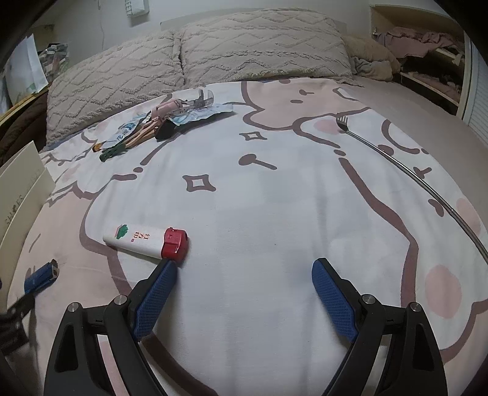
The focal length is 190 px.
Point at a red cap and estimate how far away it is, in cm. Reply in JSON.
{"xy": [175, 248], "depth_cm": 11.2}
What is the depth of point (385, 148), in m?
0.18
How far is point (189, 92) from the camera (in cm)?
33.2
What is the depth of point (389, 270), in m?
0.09
